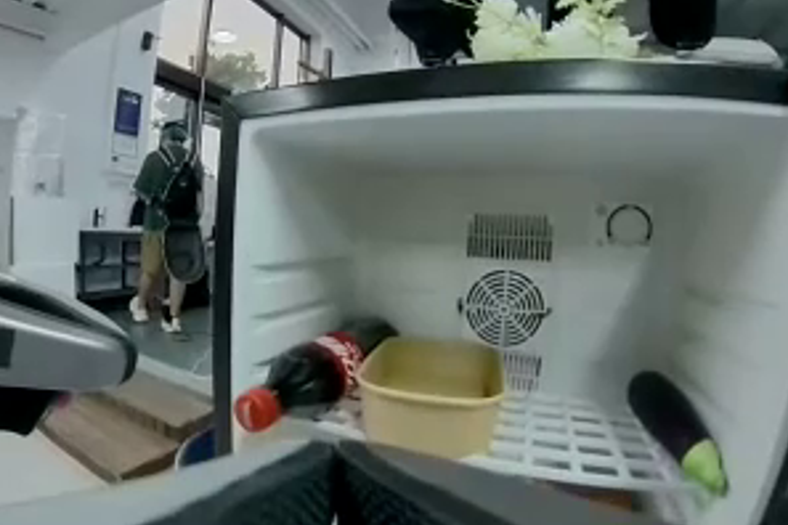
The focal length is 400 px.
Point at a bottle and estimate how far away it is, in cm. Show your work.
Pixel: (309, 380)
Edges: (299, 346), (333, 403)
Apparent size = sqrt((333 - 299)^2 + (403 - 346)^2) = 66 px
True size ≈ 5.3 cm
Distance from the camera = focal length * true size / apparent size = 400 * 5.3 / 66 = 32.1 cm
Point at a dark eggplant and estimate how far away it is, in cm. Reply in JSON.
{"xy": [661, 404], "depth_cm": 26.8}
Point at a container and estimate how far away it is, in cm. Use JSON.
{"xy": [455, 375], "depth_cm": 39.7}
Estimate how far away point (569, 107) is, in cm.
20.1
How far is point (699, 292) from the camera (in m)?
0.266
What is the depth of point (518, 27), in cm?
26.9
